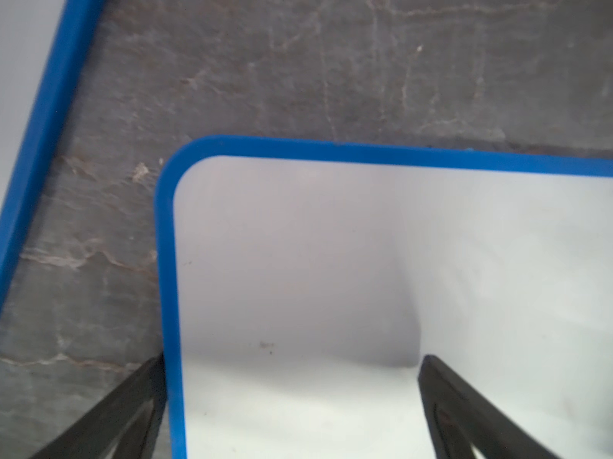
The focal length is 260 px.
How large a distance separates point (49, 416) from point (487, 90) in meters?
0.19

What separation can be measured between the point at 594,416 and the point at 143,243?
8.20 inches

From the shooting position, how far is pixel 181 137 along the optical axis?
0.249ft

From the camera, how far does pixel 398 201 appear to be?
0.09 meters

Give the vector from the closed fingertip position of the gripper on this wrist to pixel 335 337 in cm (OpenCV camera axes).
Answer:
(1.8, -1.1, 0.5)

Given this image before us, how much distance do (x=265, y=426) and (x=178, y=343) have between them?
4.9 centimetres

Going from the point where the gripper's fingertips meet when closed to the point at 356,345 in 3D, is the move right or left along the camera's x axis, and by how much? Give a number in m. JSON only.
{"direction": "right", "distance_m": 0.026}

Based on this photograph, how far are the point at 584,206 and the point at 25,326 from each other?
203 mm

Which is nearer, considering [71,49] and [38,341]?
[71,49]

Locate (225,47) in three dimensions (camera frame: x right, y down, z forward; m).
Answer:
(-0.023, -0.049, 0.072)

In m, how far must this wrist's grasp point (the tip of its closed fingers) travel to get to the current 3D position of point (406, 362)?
0.05

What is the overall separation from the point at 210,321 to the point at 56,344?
55 mm

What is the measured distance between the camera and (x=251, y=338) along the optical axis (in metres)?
0.10

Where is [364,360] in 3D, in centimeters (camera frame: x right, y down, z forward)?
(2.2, 4.9, 10.5)

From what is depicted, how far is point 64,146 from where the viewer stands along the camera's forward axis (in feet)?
0.23

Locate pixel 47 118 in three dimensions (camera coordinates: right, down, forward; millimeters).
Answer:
(-72, -29, 66)

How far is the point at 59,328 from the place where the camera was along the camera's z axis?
0.276ft

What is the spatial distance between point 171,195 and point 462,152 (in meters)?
0.10

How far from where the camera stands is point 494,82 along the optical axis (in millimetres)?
86

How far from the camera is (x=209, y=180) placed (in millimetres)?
80

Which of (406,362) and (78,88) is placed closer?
(78,88)

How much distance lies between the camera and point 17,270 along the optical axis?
78 mm

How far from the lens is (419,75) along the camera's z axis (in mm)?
82

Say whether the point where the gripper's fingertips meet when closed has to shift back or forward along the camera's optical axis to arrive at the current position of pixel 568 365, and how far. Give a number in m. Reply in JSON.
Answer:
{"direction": "forward", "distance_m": 0.025}

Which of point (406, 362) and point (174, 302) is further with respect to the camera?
point (406, 362)
